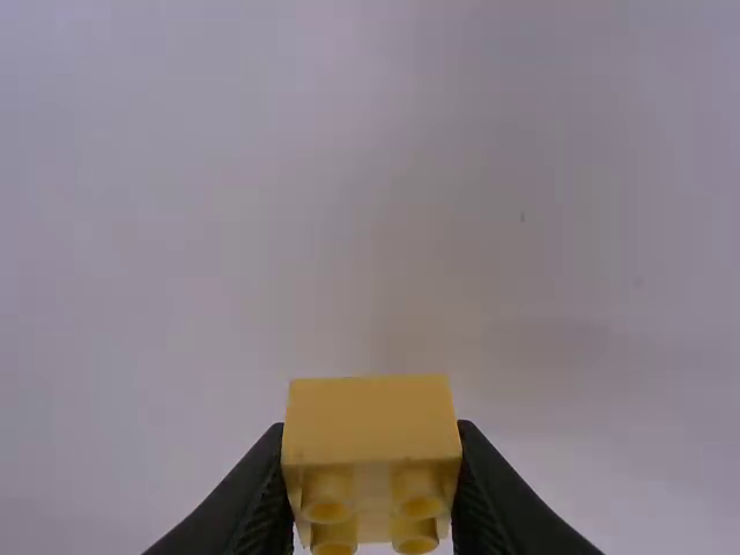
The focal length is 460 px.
The distance between the lens and the yellow block at pixel (368, 405) is 0.08 m.
Between the spot at (91, 140) and the spot at (103, 437), the nearer to the camera turns out to be the spot at (91, 140).
The z-distance from the camera to the spot at (574, 294) is 0.12 m.
The z-distance from the camera to the spot at (73, 250) is 0.14 m.
The camera depth at the spot at (658, 397) is 0.14 m.
From the viewpoint of this photo, the spot at (83, 252) is 0.14 m away.
